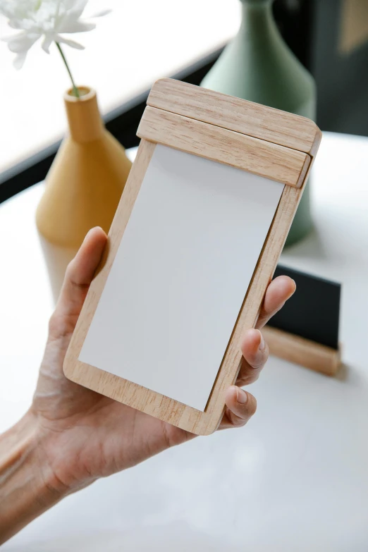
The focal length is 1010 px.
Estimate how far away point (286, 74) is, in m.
0.76
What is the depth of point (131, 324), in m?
0.63
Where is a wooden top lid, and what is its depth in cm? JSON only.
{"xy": [235, 115], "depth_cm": 60.4}
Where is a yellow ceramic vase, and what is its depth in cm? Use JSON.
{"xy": [80, 185], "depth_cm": 71.9}
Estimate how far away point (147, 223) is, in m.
0.63
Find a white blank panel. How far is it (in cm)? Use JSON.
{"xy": [180, 274], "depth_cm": 61.8}
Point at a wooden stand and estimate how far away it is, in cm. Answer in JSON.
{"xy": [302, 351], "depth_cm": 73.8}
